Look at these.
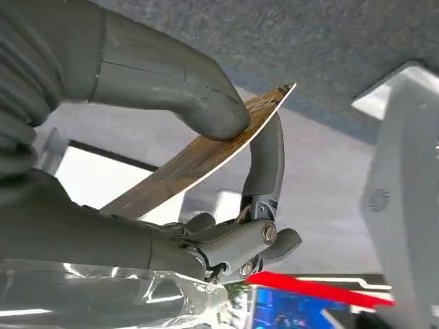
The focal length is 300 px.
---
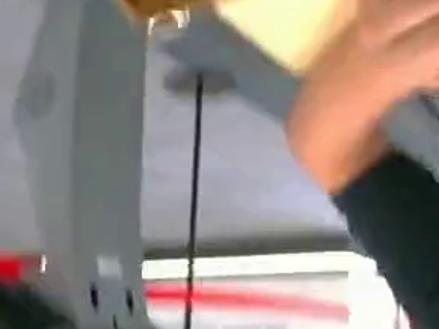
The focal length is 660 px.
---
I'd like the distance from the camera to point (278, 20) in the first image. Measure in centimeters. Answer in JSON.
{"result_cm": 107.4}
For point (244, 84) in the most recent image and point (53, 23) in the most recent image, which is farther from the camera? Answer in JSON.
{"result": "point (244, 84) in the most recent image"}
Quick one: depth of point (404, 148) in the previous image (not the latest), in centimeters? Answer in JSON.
{"result_cm": 104.5}
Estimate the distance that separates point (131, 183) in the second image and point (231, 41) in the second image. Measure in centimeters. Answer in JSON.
{"result_cm": 106.0}
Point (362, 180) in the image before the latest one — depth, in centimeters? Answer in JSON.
{"result_cm": 211.9}
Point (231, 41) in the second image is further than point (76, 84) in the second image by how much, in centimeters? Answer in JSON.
{"result_cm": 101.0}
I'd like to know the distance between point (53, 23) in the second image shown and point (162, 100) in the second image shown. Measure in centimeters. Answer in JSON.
{"result_cm": 141.9}
